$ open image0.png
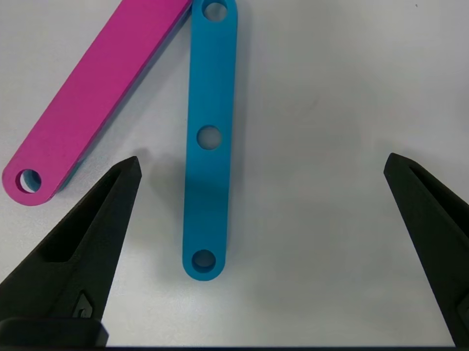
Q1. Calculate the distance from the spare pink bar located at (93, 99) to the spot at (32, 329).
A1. I'd say 8.7 cm.

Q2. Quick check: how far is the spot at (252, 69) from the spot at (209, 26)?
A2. It's about 2.5 cm.

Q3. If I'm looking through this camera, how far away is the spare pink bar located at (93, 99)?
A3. Close to 12.3 cm.

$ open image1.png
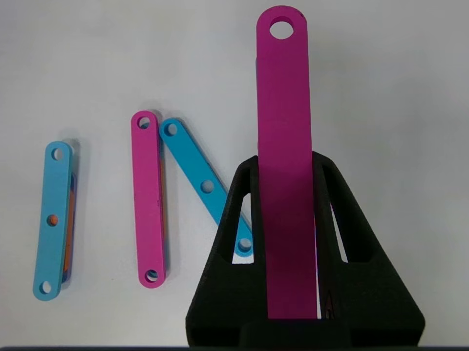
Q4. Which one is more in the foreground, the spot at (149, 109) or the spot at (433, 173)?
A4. Closer: the spot at (433, 173)

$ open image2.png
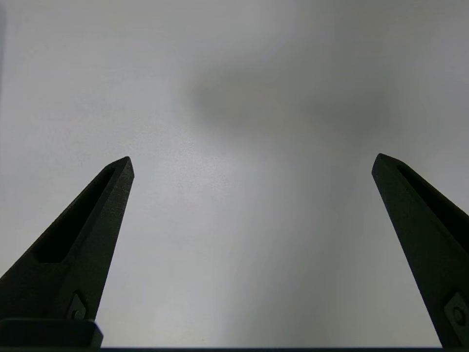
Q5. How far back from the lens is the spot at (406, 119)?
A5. Roughly 21.2 cm from the viewpoint.

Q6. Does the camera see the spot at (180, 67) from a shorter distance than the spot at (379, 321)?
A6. Yes

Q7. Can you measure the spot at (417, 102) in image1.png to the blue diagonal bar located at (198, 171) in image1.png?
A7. Around 16.6 cm, point to point.

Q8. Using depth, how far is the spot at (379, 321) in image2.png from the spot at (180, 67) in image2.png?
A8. It comes to 24.3 cm.

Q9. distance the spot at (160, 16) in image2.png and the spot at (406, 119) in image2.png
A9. approx 17.1 cm

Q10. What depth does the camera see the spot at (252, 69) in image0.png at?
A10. The camera is 13.7 cm from the spot at (252, 69) in image0.png.

